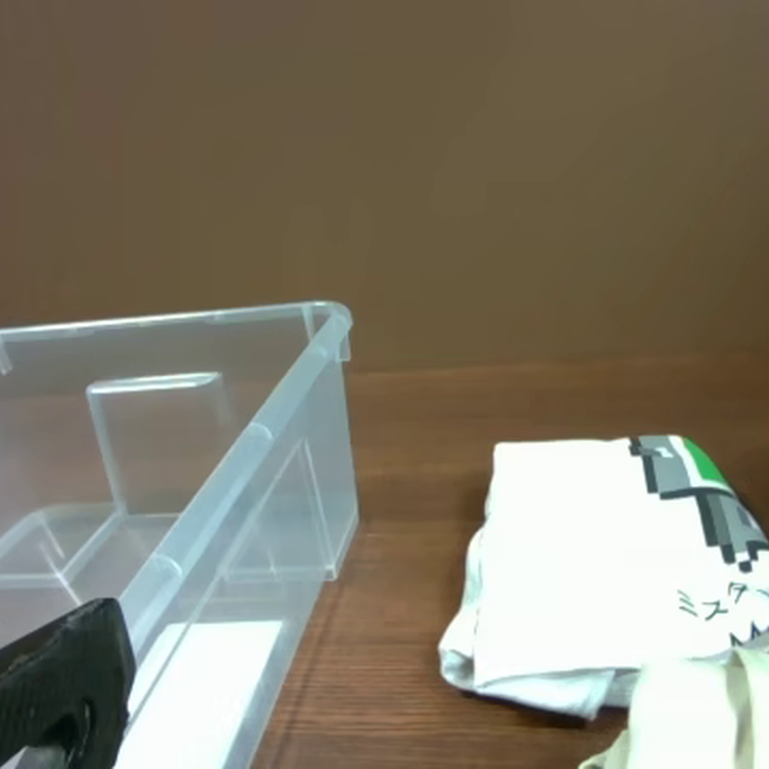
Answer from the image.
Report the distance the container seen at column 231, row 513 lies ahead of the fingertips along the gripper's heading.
About 14 cm.
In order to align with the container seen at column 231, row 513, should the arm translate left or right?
Left.
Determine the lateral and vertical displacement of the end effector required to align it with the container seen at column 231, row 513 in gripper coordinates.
9 cm to the left, 8 cm down.
